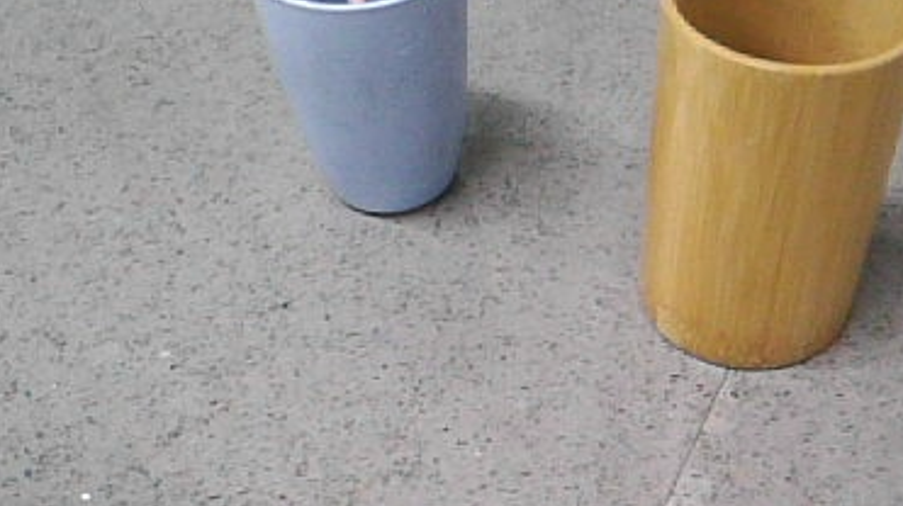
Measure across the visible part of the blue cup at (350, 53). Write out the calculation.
True span ≈ 6.9 cm
Edge pixels: (273, 53), (466, 53)
Apparent span = 466 - 273 = 193 px
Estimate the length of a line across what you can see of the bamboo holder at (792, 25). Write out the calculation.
True span ≈ 7.6 cm
Edge pixels: (655, 115), (886, 177)
Apparent span = sqrt((886 - 655)^2 + (177 - 115)^2) = 239 px
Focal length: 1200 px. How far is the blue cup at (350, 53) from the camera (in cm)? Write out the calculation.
Depth = focal length * true span / apparent span = 1200 * 6.9 / 193 = 42.9 cm
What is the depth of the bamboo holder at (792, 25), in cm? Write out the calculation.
Depth = focal length * true span / apparent span = 1200 * 7.6 / 239 = 38.2 cm
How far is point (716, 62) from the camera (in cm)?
34.4
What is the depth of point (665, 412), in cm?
42.0
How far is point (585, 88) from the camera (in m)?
0.55
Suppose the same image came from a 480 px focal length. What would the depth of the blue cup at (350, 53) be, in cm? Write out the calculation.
Depth = focal length * true span / apparent span = 480 * 6.9 / 193 = 17.2 cm
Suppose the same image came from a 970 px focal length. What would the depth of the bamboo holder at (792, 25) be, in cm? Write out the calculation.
Depth = focal length * true span / apparent span = 970 * 7.6 / 239 = 30.8 cm
